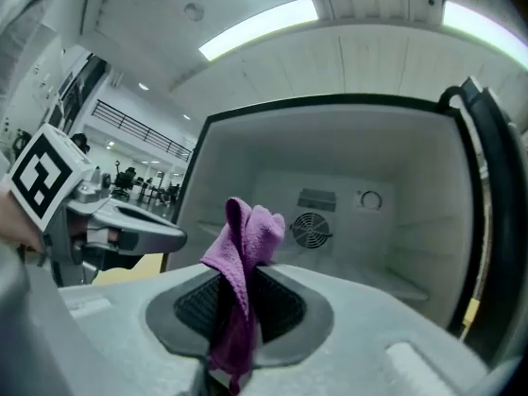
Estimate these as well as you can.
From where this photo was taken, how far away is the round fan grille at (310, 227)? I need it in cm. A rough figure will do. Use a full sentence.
The distance from the camera to the round fan grille at (310, 227) is 30 cm.
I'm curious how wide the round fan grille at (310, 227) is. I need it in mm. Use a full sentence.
Width-wise, the round fan grille at (310, 227) comes in at 84 mm.
